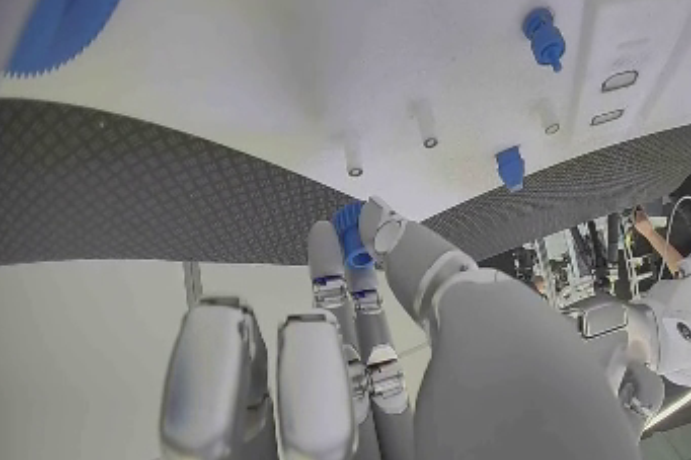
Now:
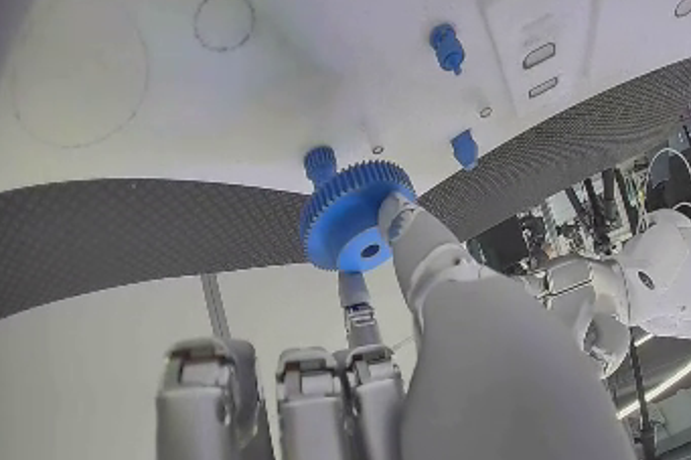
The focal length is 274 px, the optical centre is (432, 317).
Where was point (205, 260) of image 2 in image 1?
[190, 244]
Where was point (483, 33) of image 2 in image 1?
[579, 37]
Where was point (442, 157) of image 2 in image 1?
[484, 170]
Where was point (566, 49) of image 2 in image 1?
[642, 82]
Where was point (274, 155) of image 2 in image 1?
[296, 119]
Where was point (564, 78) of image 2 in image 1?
[628, 111]
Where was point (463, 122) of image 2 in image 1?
[518, 135]
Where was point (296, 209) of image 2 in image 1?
[304, 200]
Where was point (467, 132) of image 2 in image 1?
[515, 149]
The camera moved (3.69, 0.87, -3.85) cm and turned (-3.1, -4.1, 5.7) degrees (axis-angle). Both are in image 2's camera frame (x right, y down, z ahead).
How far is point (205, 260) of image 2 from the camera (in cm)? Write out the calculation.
In image 1: (190, 244)
Lens distortion: too large to triangulate
Depth by eye ≈ 21.7 cm
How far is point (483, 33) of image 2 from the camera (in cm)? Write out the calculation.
In image 1: (579, 37)
Lens distortion: too large to triangulate
Depth by eye ≈ 12.1 cm
